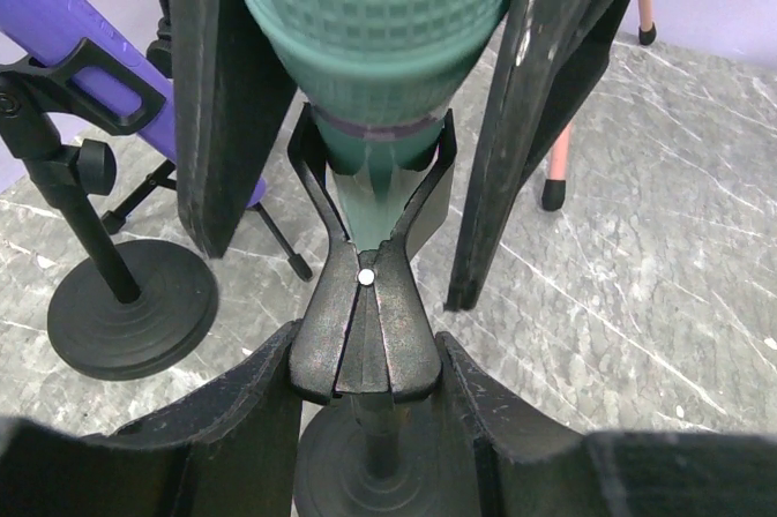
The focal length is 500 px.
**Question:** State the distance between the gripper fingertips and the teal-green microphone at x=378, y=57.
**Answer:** 3.6 inches

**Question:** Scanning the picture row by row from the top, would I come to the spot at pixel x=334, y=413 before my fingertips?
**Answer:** no

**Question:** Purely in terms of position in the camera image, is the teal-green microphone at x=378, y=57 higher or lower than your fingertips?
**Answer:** higher

